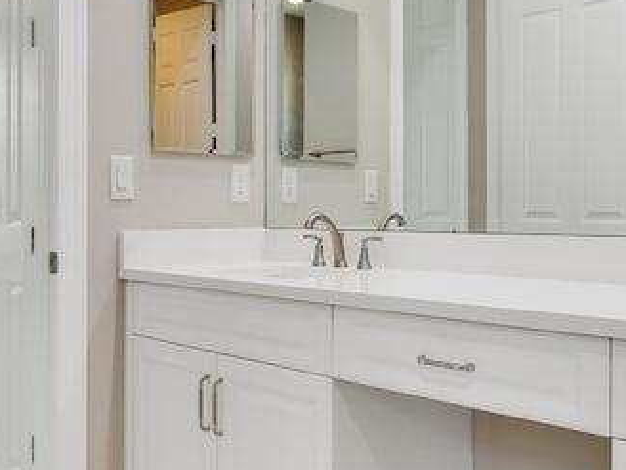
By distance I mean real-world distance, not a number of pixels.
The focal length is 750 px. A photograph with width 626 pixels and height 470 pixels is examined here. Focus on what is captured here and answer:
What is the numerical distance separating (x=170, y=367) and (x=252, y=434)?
0.36 meters

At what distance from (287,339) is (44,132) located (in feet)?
2.92

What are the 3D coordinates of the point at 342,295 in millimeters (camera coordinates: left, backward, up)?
(-61, -1498, -118)

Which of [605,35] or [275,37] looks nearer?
[605,35]

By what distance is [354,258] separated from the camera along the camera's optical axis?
2187 millimetres

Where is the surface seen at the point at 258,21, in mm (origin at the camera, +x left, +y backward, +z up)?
(171, -2461, 689)

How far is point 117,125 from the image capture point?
211 centimetres

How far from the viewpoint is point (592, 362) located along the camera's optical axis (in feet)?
3.67

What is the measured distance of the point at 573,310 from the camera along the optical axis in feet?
3.83

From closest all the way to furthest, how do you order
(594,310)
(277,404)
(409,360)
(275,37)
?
(594,310) → (409,360) → (277,404) → (275,37)

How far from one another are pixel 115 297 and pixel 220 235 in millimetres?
372

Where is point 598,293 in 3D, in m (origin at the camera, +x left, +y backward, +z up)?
(-0.56, -1.43, -0.11)

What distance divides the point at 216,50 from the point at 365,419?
129 cm

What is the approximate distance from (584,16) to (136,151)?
124 centimetres

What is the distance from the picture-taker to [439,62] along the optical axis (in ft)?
6.53

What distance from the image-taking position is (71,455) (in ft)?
6.69

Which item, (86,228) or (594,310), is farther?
(86,228)

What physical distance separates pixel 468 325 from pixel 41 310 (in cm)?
143

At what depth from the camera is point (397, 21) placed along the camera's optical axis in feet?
6.97

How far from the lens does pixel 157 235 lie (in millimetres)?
2175

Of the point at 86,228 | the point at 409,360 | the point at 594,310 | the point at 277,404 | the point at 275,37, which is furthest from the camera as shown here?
the point at 275,37

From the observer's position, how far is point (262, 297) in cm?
169

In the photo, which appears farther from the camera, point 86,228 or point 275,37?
point 275,37
